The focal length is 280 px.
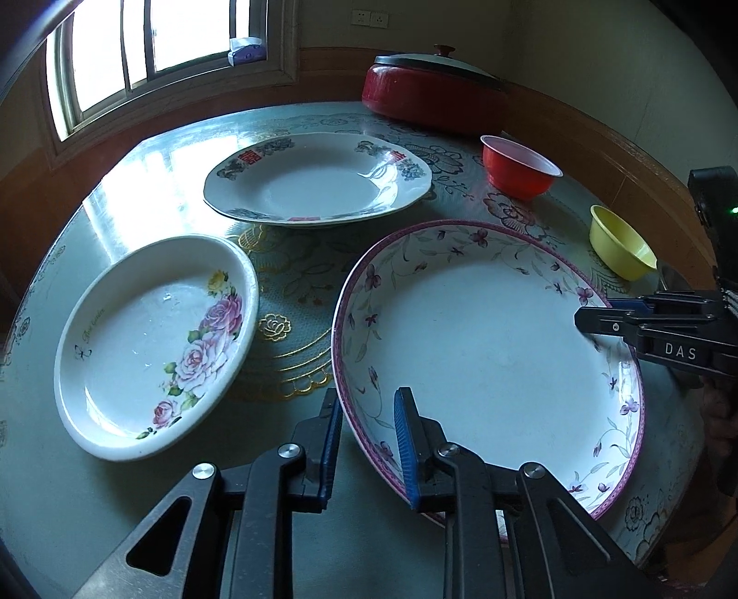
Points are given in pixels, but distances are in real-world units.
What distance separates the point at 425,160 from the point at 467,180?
0.068m

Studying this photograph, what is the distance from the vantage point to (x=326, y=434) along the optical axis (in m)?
0.084

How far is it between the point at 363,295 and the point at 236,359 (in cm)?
7.5

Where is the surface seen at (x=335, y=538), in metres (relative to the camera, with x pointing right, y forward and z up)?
(-0.014, 0.098, -0.097)

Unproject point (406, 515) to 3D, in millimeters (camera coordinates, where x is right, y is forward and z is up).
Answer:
(18, 106, -89)

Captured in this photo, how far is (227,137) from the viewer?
383 mm

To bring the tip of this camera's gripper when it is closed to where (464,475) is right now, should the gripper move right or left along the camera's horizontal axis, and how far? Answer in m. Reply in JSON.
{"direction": "right", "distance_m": 0.026}

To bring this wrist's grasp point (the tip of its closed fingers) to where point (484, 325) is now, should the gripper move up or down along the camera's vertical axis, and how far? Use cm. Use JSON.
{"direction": "up", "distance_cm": 3.2}

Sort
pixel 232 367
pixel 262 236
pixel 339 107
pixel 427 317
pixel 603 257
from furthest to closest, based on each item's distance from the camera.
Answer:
pixel 339 107
pixel 603 257
pixel 262 236
pixel 427 317
pixel 232 367

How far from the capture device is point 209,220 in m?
0.224

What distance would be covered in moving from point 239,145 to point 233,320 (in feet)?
1.203

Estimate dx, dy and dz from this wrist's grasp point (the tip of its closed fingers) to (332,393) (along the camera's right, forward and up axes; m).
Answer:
(-0.013, -0.023, 0.006)

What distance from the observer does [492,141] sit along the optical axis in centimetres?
30.4

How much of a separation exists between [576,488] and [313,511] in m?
0.137

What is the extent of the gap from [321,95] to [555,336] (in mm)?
1362

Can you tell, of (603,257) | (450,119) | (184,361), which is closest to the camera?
(184,361)

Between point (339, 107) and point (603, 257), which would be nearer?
point (603, 257)

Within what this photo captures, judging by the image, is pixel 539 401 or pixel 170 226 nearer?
pixel 539 401

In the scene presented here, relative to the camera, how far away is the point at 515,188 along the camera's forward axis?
28.7cm

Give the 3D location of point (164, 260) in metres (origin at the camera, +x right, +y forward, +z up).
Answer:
(-0.145, 0.161, 0.043)

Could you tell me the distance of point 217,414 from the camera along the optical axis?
127 millimetres

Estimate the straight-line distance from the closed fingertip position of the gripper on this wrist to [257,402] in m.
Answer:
0.057

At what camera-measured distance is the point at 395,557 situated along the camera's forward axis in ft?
0.308

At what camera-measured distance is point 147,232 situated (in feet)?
0.700

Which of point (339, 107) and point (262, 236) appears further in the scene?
point (339, 107)

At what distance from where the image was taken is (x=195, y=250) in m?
0.163

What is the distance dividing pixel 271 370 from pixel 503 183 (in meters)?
0.331
